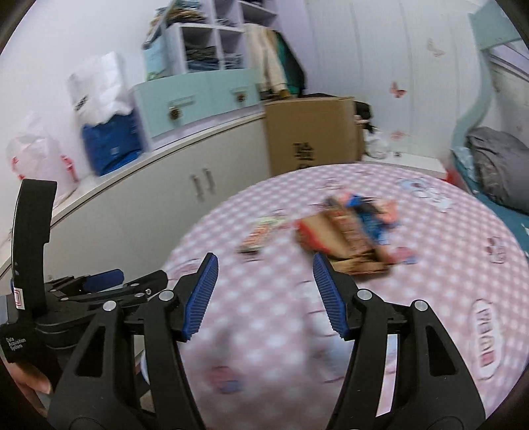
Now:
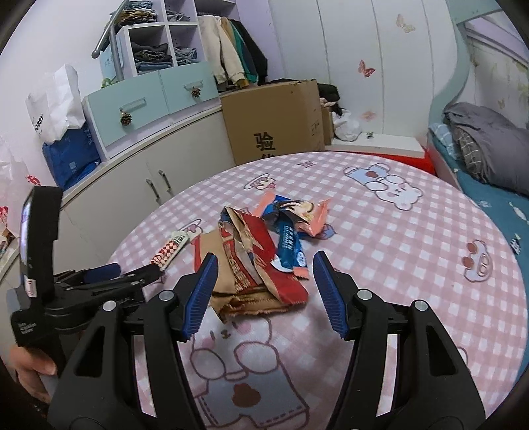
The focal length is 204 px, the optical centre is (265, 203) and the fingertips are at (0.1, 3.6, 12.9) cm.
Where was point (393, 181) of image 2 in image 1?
[433, 192]
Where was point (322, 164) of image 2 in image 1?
[377, 174]
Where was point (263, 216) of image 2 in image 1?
[348, 207]
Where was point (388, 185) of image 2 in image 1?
[429, 194]
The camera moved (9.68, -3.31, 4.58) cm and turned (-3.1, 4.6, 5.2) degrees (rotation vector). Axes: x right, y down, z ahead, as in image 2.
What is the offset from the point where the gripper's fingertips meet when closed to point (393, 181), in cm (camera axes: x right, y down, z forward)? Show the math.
In image 1: (433, 192)
Lens distortion: too large to triangulate
Depth by eye ≈ 27.0 cm
Right of the camera ≈ 19.9 cm
Down from the camera ≈ -3.4 cm
From the fingertips = (right, down, depth) − fingertips = (19.9, -3.4, 27.0) − (0.1, 3.6, 12.9) = (19.8, -7.0, 14.1) cm
Is that point where the fingertips would close? no
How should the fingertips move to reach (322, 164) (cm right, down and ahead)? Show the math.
In image 1: (377, 174)
Lens distortion: too large to triangulate
Depth by eye ≈ 35.4 cm
Right of the camera ≈ 10.3 cm
Down from the camera ≈ -7.1 cm
From the fingertips = (right, down, depth) − fingertips = (10.3, -7.1, 35.4) − (0.1, 3.6, 12.9) = (10.2, -10.7, 22.5) cm
Is that point where the fingertips would close? no
